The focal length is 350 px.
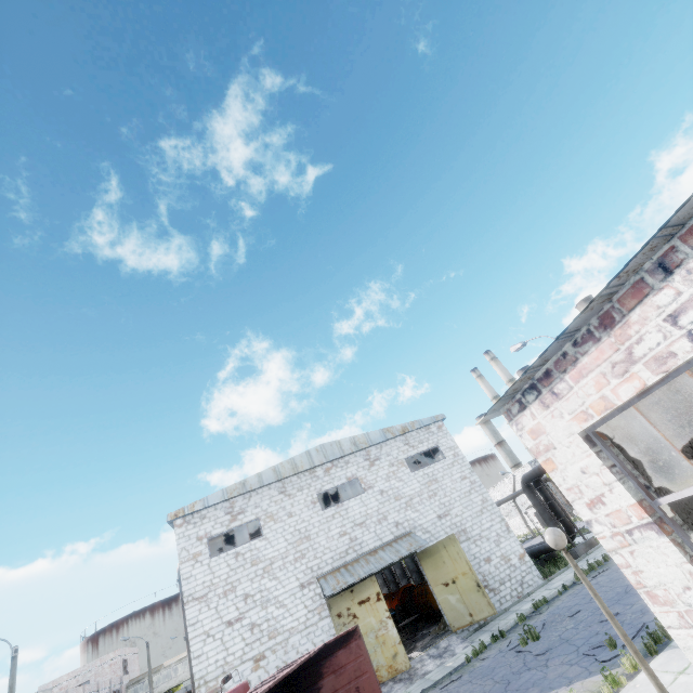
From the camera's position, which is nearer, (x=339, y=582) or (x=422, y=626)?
(x=339, y=582)

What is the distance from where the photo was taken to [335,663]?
37.2ft

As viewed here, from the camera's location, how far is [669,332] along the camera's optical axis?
2.75 metres

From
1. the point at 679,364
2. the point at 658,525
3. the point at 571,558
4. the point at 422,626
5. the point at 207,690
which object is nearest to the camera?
the point at 679,364

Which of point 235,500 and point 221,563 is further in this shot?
point 235,500

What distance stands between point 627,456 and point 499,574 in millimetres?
20675

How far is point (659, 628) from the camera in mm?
8594

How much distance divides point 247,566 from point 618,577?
17312 mm

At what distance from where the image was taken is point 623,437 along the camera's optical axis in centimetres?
427

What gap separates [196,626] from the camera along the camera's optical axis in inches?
655

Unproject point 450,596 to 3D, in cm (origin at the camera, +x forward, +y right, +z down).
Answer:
(1845, 556, 1329)

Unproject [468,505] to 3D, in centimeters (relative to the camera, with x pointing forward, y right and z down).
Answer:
(2236, 786, 1024)

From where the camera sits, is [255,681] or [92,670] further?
[92,670]

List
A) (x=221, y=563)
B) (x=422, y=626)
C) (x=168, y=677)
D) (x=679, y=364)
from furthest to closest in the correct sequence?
(x=168, y=677) > (x=422, y=626) > (x=221, y=563) > (x=679, y=364)

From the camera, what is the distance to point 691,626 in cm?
308

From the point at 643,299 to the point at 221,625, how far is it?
21450 millimetres

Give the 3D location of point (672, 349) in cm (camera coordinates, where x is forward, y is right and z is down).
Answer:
(276, 260, 2)

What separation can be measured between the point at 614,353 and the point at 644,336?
0.97ft

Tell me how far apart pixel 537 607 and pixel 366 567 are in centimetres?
811

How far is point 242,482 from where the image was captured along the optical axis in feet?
68.3

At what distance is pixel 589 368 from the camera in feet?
11.1

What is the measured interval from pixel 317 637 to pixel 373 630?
2.76 m

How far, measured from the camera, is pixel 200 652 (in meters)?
16.1
